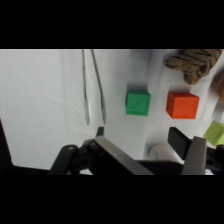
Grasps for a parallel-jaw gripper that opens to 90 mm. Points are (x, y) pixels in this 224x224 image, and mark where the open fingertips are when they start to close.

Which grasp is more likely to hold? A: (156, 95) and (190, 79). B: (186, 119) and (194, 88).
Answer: B

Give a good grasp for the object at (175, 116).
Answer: [[165, 115], [195, 93]]

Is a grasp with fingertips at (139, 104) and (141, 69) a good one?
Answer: No

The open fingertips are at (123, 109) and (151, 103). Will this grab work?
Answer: Yes

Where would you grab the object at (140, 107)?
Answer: [[122, 101], [151, 102]]

